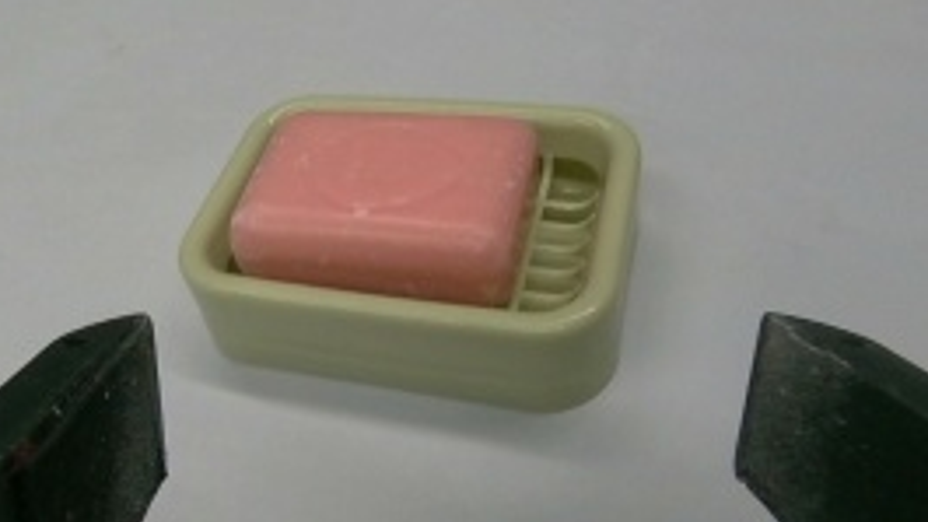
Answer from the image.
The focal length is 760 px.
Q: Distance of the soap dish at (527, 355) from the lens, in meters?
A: Approximately 0.185 m
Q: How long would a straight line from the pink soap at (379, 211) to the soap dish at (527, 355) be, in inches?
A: Approximately 2.0 in
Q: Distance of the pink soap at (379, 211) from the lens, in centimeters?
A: Approximately 19.4 cm
